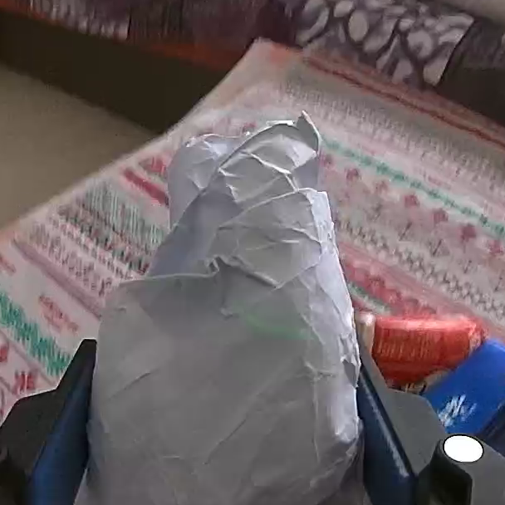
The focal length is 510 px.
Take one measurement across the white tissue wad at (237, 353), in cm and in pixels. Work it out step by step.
Real size ≈ 5.1 cm
Endpoints: (99, 334), (358, 370)
Size in pixels = √((358 − 99)² + (370 − 334)²) = 261 px
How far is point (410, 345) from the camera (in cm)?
25.9
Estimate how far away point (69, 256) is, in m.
0.364
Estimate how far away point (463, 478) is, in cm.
6.5
